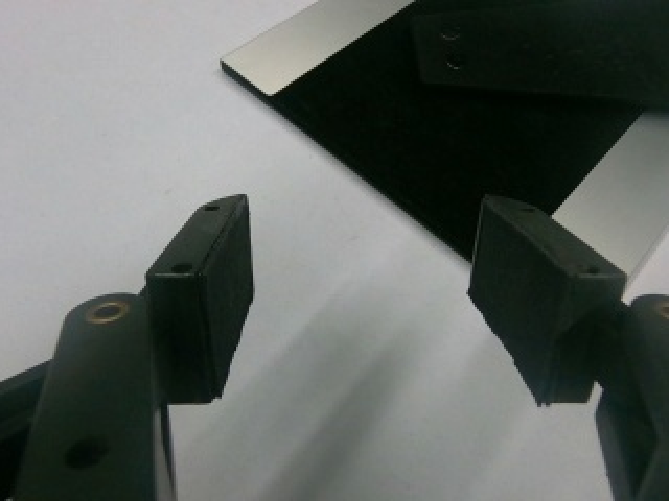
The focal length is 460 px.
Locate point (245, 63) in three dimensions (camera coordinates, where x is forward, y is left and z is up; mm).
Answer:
(179, 35, 74)

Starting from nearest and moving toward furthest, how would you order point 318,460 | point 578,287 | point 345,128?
point 578,287 < point 318,460 < point 345,128

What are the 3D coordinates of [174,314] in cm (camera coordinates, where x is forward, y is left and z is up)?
(7.1, 2.5, -1.0)

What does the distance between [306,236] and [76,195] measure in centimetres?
7.8

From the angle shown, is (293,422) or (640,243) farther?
(640,243)

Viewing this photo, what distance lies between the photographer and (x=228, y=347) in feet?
0.27

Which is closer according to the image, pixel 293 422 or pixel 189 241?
pixel 189 241

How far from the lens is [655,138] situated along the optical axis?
0.561ft

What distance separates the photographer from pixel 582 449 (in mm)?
116

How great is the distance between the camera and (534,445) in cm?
11.6

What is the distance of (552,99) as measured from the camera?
0.575 feet

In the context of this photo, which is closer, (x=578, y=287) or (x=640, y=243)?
(x=578, y=287)

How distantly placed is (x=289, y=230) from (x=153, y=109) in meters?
0.07

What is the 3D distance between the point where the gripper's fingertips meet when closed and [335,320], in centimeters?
3.4

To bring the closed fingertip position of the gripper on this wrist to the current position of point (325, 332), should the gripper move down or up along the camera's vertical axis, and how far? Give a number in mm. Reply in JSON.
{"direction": "down", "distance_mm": 28}

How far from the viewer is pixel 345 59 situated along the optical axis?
0.597 ft

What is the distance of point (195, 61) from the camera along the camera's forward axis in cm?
18.3

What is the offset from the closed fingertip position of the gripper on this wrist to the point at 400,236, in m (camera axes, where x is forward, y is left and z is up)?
(0.038, -0.016, 0.000)

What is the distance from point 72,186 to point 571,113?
182mm

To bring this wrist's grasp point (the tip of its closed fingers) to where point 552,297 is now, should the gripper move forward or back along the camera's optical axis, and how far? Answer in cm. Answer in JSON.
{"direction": "back", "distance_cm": 3.1}

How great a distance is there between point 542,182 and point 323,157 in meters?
0.08

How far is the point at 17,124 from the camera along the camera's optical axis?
0.16 metres

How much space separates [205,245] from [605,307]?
0.07 m

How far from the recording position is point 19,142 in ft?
0.52

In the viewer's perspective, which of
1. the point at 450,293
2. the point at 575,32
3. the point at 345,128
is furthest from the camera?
the point at 575,32

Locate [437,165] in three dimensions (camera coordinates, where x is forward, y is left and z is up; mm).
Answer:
(157, -36, 29)
